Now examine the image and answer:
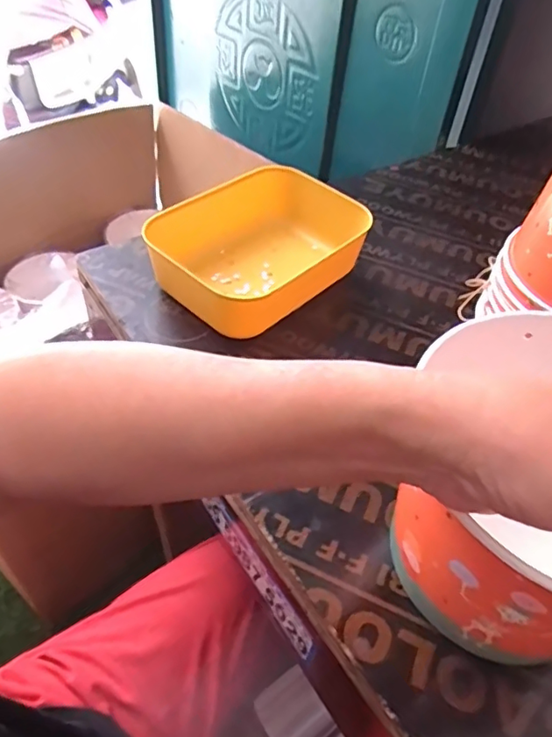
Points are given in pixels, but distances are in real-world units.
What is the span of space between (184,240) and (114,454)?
314mm

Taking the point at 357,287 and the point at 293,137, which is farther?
the point at 293,137

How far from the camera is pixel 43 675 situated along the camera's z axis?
17.89 inches

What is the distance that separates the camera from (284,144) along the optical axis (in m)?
0.988

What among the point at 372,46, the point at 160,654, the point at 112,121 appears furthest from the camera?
the point at 112,121

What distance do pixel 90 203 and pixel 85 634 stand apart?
2.910 ft

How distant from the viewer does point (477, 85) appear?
28.68 inches

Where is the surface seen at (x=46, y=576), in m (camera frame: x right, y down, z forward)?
(-0.370, 0.334, 0.878)

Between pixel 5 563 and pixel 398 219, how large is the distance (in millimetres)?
769

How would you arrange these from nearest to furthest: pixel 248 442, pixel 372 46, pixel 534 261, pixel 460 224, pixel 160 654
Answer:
pixel 248 442
pixel 534 261
pixel 160 654
pixel 460 224
pixel 372 46

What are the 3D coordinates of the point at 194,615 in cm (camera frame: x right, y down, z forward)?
(-7.6, 23.0, 51.0)

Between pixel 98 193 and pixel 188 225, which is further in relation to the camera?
pixel 98 193

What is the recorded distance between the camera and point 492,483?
0.623 feet

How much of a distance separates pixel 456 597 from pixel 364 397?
13.5 centimetres

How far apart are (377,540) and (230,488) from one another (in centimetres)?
14.6

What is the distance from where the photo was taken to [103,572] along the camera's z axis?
918 millimetres

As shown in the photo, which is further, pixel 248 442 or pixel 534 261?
pixel 534 261

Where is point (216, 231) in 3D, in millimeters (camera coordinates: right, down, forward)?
(-57, -133, 530)

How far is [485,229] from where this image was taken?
2.007 feet

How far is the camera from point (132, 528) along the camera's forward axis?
3.045 ft

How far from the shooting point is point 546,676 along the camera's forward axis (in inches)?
12.18

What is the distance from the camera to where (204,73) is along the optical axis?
1206mm

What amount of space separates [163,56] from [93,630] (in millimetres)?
1091
